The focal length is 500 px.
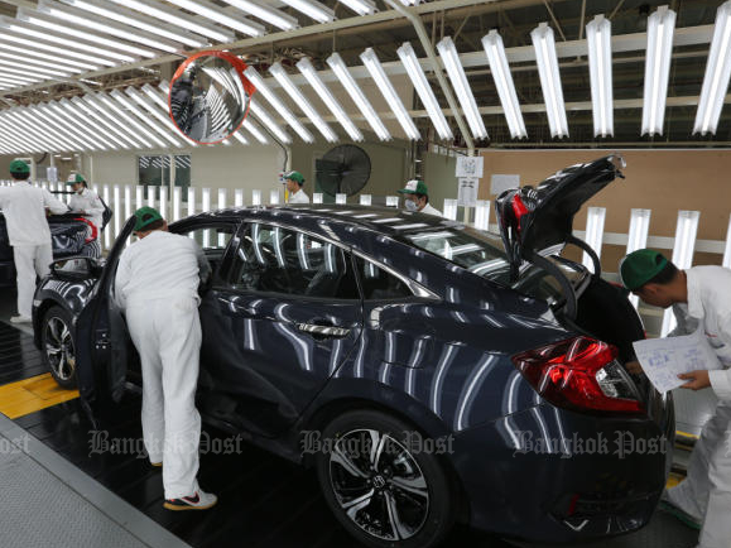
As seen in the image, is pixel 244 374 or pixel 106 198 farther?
pixel 106 198

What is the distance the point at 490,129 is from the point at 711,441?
44.5 ft

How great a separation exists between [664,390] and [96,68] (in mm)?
7852

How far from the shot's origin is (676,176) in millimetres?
6133

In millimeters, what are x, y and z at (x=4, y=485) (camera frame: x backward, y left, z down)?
(-2590, 1873, 1095)

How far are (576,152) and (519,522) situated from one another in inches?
228

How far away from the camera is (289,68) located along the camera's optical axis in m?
8.02

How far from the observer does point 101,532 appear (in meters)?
2.28

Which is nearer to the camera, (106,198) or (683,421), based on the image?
(683,421)

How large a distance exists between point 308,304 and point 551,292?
1.07 metres

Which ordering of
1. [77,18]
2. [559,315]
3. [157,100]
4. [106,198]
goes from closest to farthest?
[559,315] → [77,18] → [157,100] → [106,198]

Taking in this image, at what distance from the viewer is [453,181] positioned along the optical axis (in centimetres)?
1566

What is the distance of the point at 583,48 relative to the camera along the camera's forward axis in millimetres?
4483

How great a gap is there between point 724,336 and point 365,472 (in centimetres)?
157

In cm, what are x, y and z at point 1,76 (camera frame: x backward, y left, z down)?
(-762, 567, -308)

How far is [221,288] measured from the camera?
2620mm

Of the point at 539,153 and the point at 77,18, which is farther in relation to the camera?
the point at 539,153

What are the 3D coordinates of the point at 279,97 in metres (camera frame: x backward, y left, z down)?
(-6.65, 1.16, -2.38)

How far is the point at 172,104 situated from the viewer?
187 inches

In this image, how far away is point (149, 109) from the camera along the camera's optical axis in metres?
7.99

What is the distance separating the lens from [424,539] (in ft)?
6.53

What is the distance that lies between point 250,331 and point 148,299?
507 mm

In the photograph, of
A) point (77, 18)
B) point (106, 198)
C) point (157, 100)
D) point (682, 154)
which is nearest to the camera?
point (77, 18)
